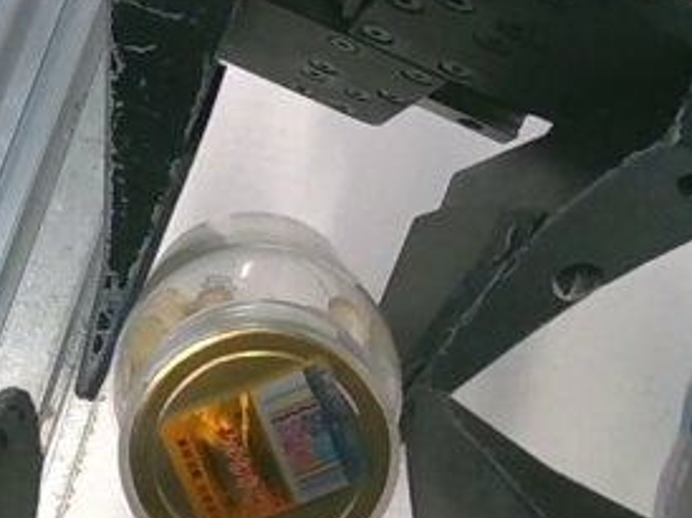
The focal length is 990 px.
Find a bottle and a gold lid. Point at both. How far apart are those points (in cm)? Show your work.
Bottle: pixel (261, 380), depth ~ 13.4 cm
Gold lid: pixel (220, 493), depth ~ 13.6 cm
Offset in the image plane ~ 1.7 cm
Depth offset = 13.6 - 13.4 = 0.2 cm
Total distance = sqrt(offset in the image plane**2 + depth offset**2) = sqrt(1.7**2 + 0.2**2) = 1.7 cm
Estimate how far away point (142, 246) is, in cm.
17.6
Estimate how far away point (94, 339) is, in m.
0.193
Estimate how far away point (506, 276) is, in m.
0.165
